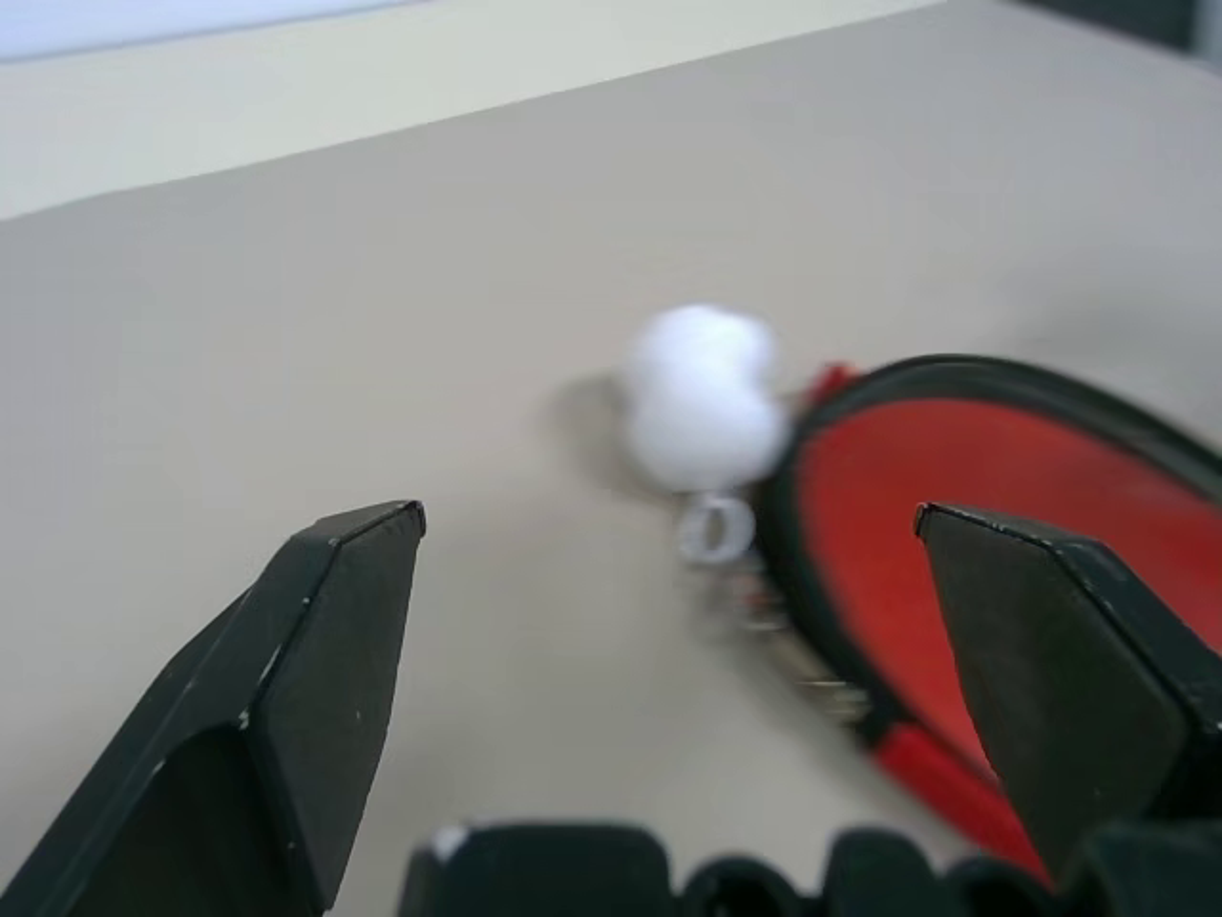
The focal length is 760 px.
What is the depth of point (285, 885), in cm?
6.5
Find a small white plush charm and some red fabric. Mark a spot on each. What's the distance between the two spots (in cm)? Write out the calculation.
Small white plush charm: pixel (707, 421), depth ≈ 23.9 cm
Red fabric: pixel (909, 753), depth ≈ 18.3 cm
Gap in the image plane ≈ 9.4 cm
Depth gap = 23.9 − 18.3 = 5.6 cm
Straight-line distance = √(gap in the image plane² + depth gap²) = √(9.4² + 5.6²) = 10.9 cm
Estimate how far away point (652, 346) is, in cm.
25.1
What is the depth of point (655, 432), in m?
0.25
